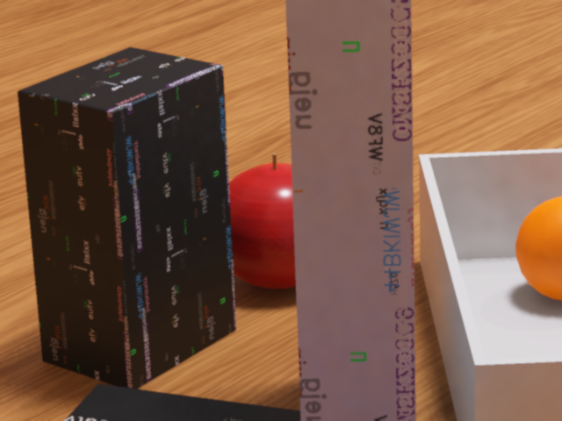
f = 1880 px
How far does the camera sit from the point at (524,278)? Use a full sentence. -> The camera is separated from the point at (524,278) by 47.2 inches.
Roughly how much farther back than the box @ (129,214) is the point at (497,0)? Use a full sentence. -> Along the optical axis, the point at (497,0) lies beyond the box @ (129,214) by 30.1 inches.
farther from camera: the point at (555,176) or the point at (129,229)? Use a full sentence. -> For the point at (555,176) versus the point at (129,229), the deeper object is the point at (555,176).
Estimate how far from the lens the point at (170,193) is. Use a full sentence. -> Seen from the camera, the point at (170,193) lies at a depth of 42.2 inches.
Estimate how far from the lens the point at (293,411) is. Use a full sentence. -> Looking through the camera, the point at (293,411) is about 39.7 inches away.
